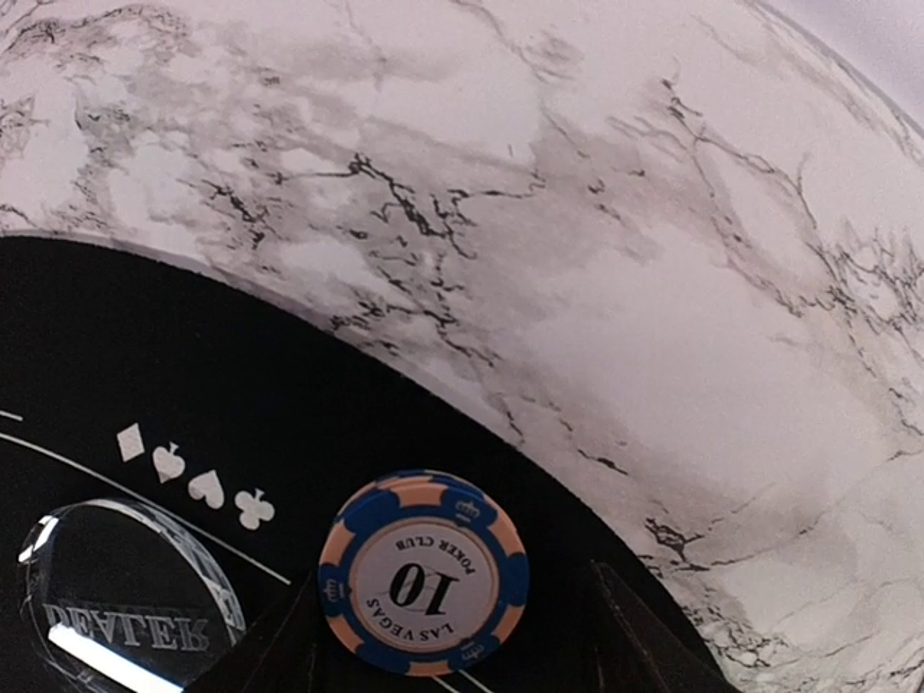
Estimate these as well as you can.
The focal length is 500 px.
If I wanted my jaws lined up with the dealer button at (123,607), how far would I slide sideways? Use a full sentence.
For the fingers to line up with the dealer button at (123,607), the hand should shift 7.4 cm to the left.

